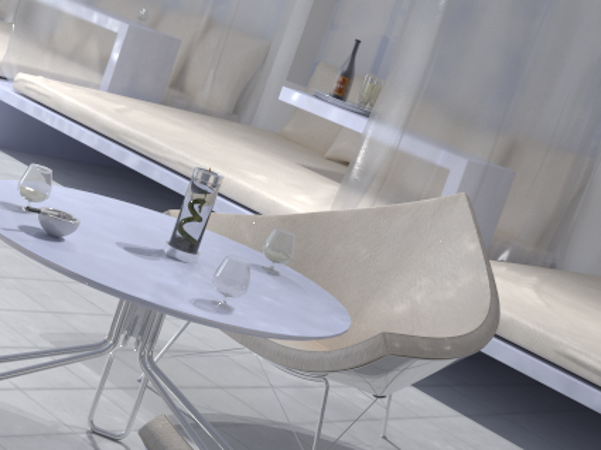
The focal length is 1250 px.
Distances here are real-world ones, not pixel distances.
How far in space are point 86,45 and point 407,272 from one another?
128 inches

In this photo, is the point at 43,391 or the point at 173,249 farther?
the point at 43,391

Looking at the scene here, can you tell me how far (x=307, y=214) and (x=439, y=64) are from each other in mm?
1268

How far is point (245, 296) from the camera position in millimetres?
2449

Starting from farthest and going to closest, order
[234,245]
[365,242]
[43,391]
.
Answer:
[365,242], [43,391], [234,245]

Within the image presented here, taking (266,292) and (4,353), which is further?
(4,353)

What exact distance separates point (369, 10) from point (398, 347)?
4692 mm

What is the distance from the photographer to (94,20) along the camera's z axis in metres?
6.25

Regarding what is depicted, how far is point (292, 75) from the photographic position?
7.44 m

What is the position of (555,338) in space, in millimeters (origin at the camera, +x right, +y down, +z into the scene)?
(795, 351, 4068)

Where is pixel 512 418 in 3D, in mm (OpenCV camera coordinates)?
(735, 667, 4541)

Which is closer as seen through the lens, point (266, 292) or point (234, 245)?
point (266, 292)

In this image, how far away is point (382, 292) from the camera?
11.6 feet

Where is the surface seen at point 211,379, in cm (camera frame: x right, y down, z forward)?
(-26, 45, 370)

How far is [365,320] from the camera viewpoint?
11.5 ft

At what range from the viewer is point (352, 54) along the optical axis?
5.88 metres

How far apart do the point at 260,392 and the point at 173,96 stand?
135 inches

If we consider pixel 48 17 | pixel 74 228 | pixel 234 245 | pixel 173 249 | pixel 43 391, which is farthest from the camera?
pixel 48 17

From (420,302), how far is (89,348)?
1.17 meters

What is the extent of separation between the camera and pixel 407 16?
15.0ft

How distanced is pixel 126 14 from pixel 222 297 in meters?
4.32

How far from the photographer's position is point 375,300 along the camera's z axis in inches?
139

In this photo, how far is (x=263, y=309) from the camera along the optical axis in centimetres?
240
